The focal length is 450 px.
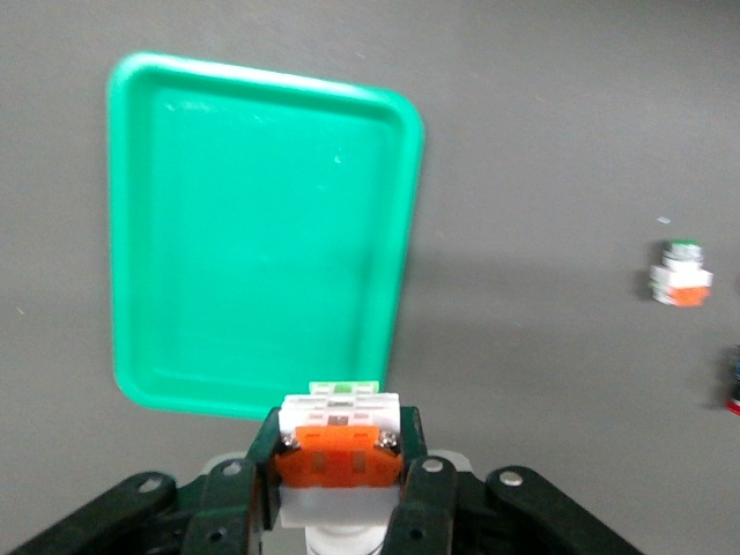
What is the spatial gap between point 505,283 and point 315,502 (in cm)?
36.3

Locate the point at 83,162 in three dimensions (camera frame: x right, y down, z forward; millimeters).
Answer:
(-265, -110, 406)

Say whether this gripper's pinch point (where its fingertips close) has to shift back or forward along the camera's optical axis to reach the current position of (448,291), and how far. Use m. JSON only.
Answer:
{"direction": "forward", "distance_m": 0.294}

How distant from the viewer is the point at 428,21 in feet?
1.260

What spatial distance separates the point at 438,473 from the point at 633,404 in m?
0.491

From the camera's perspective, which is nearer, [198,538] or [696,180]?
[198,538]

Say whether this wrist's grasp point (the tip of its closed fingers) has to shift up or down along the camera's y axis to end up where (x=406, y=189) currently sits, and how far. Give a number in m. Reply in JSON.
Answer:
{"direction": "up", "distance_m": 0.145}

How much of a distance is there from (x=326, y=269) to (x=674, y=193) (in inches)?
13.83

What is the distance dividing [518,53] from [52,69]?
1.332 ft

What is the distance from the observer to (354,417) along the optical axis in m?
0.137

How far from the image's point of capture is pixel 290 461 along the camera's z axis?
0.134 meters

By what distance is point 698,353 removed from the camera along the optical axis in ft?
1.614

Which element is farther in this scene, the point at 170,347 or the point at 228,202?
the point at 170,347

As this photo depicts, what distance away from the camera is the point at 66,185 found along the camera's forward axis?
1.352 feet

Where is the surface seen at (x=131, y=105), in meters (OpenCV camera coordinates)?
(-0.204, -0.149, 0.375)

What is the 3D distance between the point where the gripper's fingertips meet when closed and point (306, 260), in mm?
294

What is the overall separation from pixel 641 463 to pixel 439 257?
361mm

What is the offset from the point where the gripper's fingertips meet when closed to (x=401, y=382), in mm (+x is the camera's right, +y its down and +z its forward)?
(41, 46, 322)

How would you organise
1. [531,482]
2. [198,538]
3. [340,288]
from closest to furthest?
[198,538], [531,482], [340,288]

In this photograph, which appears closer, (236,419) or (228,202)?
(228,202)

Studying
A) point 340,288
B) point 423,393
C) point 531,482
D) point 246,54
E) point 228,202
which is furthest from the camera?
point 423,393

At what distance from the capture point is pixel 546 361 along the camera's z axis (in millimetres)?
486

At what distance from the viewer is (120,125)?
37.3cm

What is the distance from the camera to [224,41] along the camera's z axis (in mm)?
382

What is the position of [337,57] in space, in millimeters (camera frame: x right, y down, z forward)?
(-32, -197, 390)

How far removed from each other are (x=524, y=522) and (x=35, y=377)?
1.772 ft

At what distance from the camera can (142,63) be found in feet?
1.197
